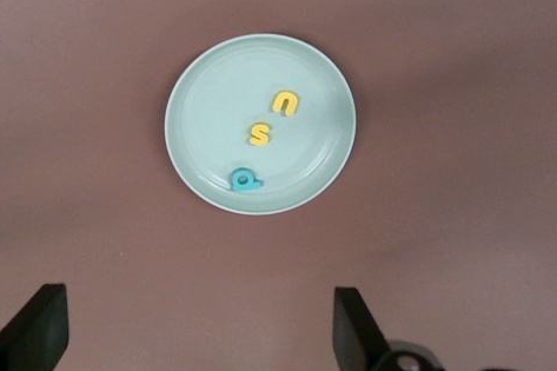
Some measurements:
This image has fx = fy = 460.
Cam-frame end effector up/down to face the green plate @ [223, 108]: up
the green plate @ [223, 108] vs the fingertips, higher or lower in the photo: higher
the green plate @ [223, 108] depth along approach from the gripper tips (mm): 329
